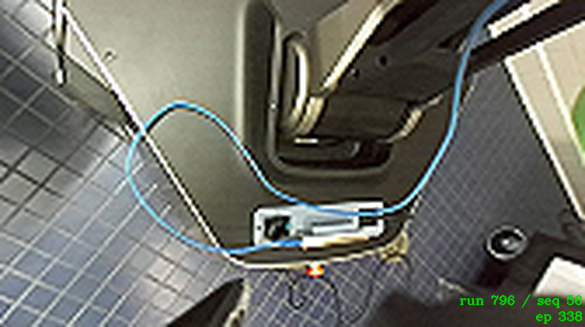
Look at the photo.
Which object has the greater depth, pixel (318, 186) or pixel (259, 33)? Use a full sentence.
Between pixel (318, 186) and pixel (259, 33), the object deeper in the scene is pixel (318, 186).
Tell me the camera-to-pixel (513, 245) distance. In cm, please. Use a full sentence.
In camera coordinates, pixel (513, 245) has a depth of 116.7 cm.
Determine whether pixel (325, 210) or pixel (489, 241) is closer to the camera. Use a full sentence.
In this photo, of pixel (325, 210) and pixel (489, 241), the one closer to the camera is pixel (325, 210).
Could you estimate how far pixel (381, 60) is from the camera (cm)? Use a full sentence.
Pixel (381, 60) is at a depth of 31.0 cm.
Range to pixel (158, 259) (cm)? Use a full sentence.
Pixel (158, 259) has a depth from the camera of 69.0 cm.
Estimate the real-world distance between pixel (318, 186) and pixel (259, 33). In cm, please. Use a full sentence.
The distance separating pixel (318, 186) and pixel (259, 33) is roughly 21.5 cm.
